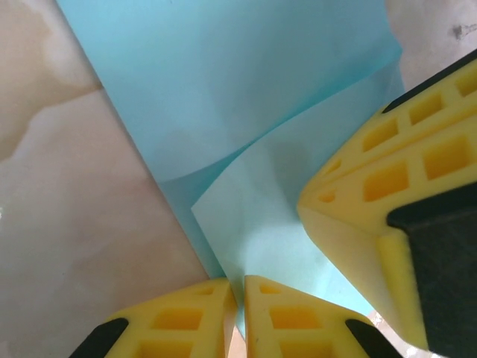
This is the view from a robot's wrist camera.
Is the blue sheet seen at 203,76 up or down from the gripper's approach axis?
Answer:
Go up.
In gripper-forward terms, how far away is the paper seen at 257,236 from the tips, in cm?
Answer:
0.7 centimeters from the fingertips.
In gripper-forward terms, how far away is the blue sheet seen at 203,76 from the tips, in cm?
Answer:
1.3 centimeters from the fingertips.
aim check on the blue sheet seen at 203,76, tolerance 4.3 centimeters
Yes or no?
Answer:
no
